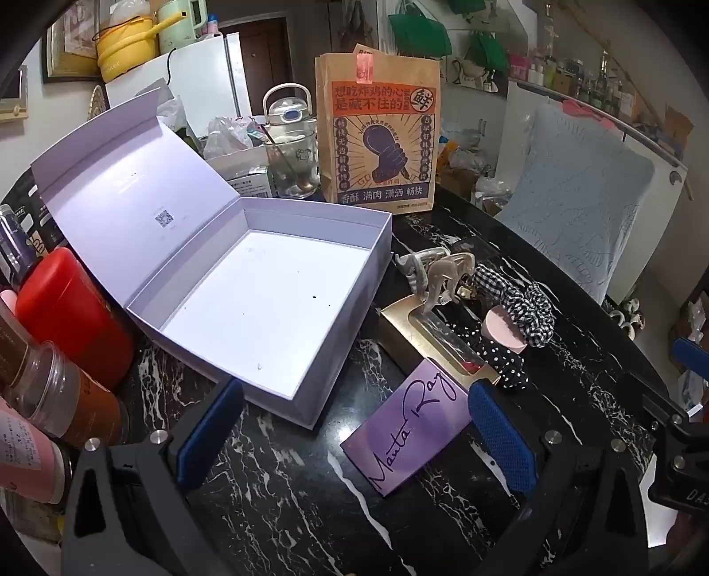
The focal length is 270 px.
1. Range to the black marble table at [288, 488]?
6.3 inches
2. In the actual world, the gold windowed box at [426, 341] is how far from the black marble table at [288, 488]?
5.9 inches
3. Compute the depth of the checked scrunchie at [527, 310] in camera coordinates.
7.7 inches
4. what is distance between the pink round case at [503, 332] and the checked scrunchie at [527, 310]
1.2 inches
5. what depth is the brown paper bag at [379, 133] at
11.4 inches
